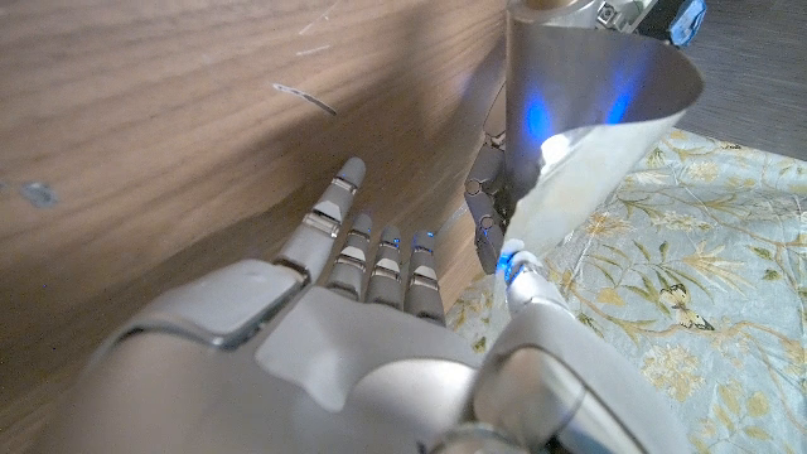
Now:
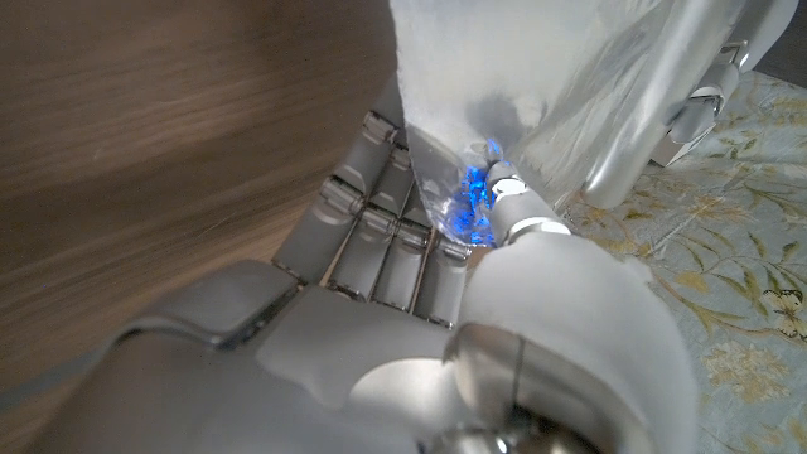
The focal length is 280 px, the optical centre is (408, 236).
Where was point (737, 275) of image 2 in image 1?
[638, 282]
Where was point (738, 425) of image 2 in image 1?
[683, 427]
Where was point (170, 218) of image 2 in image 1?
out of view
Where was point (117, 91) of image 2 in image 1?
out of view
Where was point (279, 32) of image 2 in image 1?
[156, 266]
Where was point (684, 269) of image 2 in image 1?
[601, 287]
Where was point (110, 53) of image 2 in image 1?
out of view
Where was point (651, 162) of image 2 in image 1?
hidden
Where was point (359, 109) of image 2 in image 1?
hidden
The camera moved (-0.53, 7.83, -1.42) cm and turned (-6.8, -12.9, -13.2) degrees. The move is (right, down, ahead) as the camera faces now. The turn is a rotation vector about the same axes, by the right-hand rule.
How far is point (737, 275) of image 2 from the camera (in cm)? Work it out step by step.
In image 1: (638, 282)
Lens distortion: small
Corrected for the turn = (638, 282) rotated by (6.8, 12.9, 13.2) degrees = (742, 326)
Shift in y = 326 − 275 = 51 px
Pixels from centre = 326 − 236 = 90 px
Depth = (focal length × move down − pixels from centre × move ahead) / shift = (280 × 7.83 − 90 × (-1.42)) / 51 = (2192.4 − (-127.8)) / 51 = 2320.2 / 51 = 45.5 cm
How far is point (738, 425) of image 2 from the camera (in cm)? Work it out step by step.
In image 1: (683, 427)
Lens distortion: small, but non-square pixels can throw off triangulation
Depth ≈ 35.0 cm
